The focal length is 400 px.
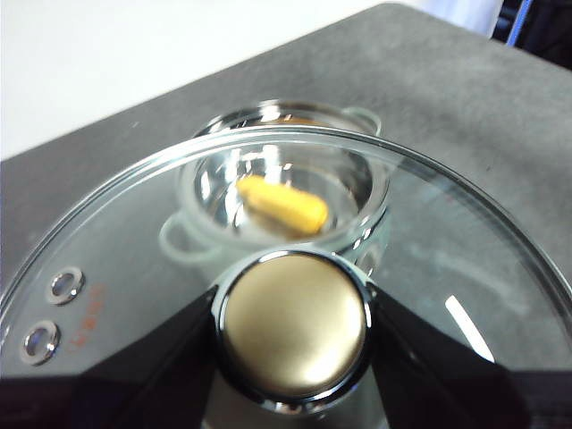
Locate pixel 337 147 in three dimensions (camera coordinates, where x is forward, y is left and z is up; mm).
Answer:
(218, -24, 36)

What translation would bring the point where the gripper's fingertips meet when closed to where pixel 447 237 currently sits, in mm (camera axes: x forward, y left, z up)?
(74, -79, 16)

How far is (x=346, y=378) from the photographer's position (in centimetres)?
9.6

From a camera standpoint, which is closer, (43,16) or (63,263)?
(63,263)

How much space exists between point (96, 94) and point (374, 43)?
0.59m

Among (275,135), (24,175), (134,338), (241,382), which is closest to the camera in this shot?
(241,382)

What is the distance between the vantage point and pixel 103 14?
0.65 meters

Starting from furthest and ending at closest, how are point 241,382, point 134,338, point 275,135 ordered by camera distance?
point 275,135 > point 134,338 > point 241,382

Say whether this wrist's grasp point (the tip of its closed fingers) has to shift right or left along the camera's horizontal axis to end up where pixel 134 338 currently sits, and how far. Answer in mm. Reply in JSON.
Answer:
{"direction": "left", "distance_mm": 65}

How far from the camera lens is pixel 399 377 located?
0.316 ft

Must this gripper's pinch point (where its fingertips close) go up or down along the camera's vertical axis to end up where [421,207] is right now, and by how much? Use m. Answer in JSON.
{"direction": "up", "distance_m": 0.031}

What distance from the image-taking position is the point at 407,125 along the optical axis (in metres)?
0.72

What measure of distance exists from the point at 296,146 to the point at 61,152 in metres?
0.62

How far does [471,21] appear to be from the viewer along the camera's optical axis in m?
1.43

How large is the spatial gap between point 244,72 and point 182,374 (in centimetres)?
83.3

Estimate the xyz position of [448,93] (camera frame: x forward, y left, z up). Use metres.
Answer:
(0.781, -0.298, 0.234)

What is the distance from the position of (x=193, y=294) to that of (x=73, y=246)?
6.1 centimetres

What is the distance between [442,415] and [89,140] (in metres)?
0.76

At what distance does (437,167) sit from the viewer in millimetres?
204

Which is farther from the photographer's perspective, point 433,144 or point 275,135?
point 433,144

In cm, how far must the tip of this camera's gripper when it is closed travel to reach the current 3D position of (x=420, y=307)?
33.2

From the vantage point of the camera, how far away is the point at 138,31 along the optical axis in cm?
70.4

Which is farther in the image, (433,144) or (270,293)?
(433,144)

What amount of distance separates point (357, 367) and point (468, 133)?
2.262 feet

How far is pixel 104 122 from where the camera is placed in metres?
0.75

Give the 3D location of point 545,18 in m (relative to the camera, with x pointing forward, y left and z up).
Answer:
(1.305, -0.814, 0.635)

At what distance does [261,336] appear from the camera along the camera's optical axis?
9.9cm
